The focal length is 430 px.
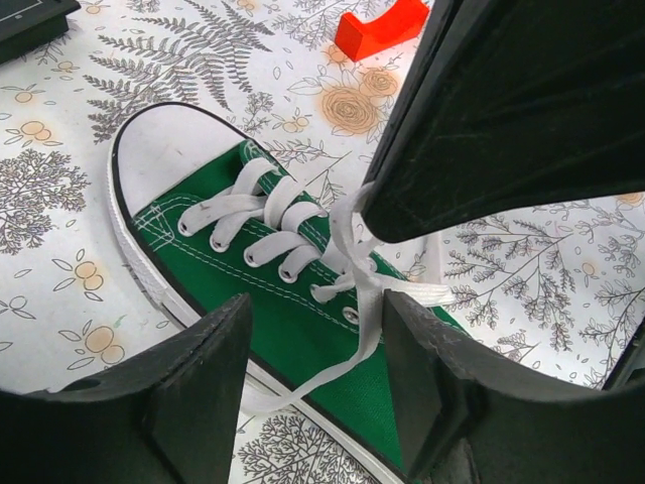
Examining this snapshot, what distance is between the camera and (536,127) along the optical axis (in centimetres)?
8.1

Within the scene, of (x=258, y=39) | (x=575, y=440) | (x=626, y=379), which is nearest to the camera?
(x=575, y=440)

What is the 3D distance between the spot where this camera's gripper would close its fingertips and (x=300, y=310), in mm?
39

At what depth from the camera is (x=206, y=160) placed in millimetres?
208

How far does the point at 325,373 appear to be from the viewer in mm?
179

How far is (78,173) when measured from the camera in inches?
9.37

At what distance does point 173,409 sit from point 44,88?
10.38 inches

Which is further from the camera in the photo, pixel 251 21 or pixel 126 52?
pixel 251 21

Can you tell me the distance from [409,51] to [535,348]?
9.67 inches

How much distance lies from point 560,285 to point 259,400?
7.99 inches

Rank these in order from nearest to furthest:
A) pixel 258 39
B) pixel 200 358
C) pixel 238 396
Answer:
pixel 200 358 < pixel 238 396 < pixel 258 39

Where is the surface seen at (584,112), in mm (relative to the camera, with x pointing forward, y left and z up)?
(78, -47, 23)

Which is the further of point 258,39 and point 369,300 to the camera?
point 258,39

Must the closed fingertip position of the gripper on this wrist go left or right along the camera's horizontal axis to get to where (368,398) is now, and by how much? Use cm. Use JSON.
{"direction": "right", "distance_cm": 2.1}

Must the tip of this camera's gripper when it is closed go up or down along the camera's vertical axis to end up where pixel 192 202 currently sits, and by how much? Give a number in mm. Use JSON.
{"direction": "up", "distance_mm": 38}

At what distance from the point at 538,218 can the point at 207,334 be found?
271mm

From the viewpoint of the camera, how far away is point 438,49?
0.250 ft

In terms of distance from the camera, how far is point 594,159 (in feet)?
0.278

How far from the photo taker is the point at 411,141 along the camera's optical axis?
8.5 cm

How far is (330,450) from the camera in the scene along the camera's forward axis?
0.662 feet

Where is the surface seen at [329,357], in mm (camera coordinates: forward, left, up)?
(182, -3, -49)

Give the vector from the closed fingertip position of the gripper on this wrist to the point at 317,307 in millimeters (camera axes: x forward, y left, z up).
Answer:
(34, -1, -7)

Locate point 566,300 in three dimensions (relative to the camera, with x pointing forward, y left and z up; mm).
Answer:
(273, -155, -37)

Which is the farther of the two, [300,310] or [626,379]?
[626,379]

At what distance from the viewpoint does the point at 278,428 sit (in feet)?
0.660

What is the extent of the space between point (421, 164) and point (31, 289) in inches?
7.90

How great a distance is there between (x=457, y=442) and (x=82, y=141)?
10.13 inches
